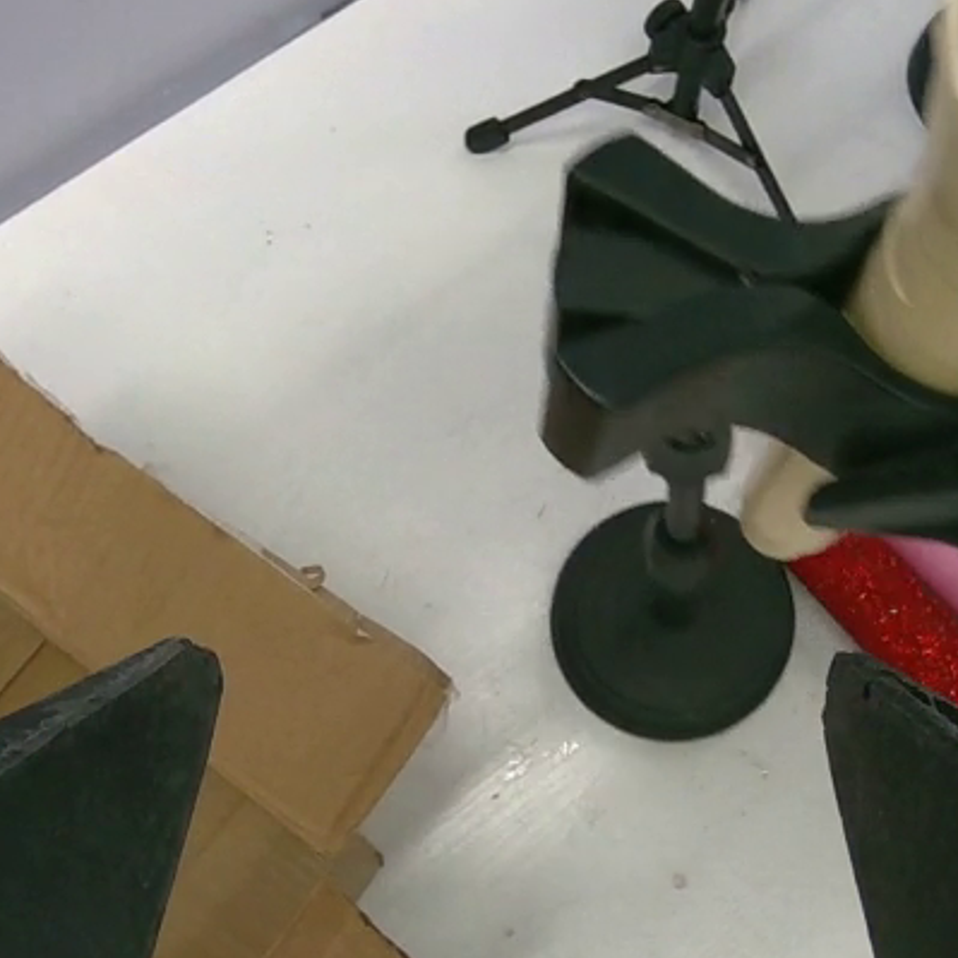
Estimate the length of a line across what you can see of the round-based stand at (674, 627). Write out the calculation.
True span ≈ 10.8 cm
Edge pixels: (627, 509), (717, 731)
Apparent span = sqrt((717 - 627)^2 + (731 - 509)^2) = 240 px
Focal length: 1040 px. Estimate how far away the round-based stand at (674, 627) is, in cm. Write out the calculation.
Distance from the camera = focal length * true span / apparent span = 1040 * 10.8 / 240 = 46.8 cm
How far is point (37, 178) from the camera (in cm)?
53.3
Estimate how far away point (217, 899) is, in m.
0.443
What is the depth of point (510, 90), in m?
0.556
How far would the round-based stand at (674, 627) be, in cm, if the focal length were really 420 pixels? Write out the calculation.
Distance from the camera = focal length * true span / apparent span = 420 * 10.8 / 240 = 18.9 cm
